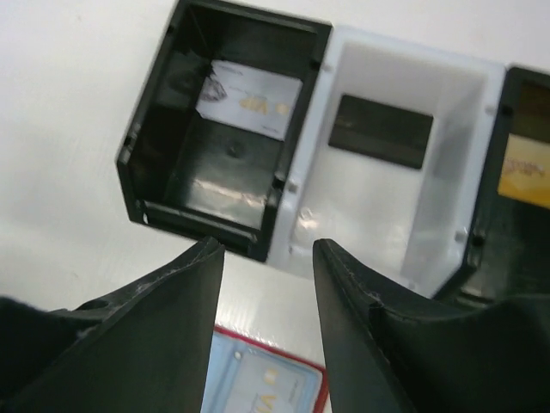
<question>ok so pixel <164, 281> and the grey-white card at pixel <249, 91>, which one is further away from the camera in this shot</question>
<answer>the grey-white card at pixel <249, 91></answer>
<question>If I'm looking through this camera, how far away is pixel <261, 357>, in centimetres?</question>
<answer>It's 28.4 centimetres away.</answer>
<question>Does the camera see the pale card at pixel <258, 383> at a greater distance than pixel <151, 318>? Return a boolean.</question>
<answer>true</answer>
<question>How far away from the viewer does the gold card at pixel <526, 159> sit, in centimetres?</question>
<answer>Close to 29.2 centimetres.</answer>
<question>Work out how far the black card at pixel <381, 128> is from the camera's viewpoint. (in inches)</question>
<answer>It's about 12.1 inches away.</answer>
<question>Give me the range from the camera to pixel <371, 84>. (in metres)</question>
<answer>0.281 metres, roughly.</answer>
